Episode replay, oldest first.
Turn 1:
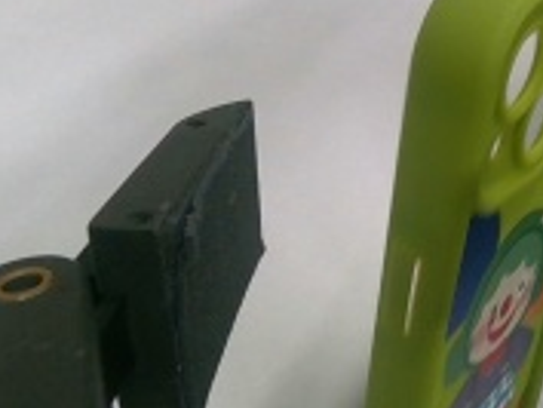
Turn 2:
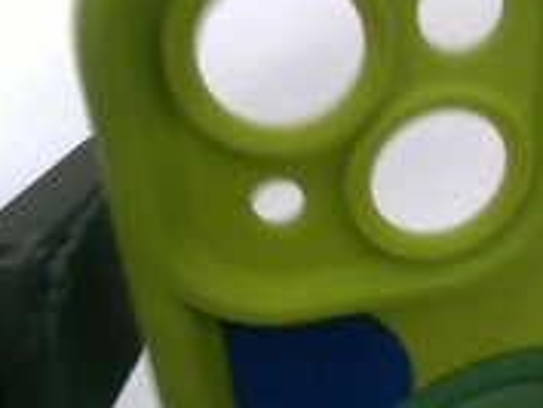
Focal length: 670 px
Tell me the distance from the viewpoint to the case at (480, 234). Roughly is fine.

Depth: 6 centimetres.

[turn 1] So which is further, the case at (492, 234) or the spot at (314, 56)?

The spot at (314, 56) is further.

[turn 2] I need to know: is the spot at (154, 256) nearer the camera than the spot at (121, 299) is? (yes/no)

yes

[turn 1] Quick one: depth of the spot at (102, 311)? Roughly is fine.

It's roughly 8 centimetres from the lens.

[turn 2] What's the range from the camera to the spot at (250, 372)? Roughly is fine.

About 7 centimetres from the camera.

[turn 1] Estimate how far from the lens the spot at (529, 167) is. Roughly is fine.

12 centimetres.

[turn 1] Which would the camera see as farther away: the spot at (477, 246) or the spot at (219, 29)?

That would be the spot at (219, 29).

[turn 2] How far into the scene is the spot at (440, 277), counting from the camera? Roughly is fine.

That's 6 centimetres.

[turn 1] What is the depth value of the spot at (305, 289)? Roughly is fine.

It's roughly 24 centimetres from the lens.

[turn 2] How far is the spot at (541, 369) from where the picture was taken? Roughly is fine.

I'd estimate 7 centimetres.

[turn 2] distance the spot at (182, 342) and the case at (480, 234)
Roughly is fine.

It's about 3 centimetres.

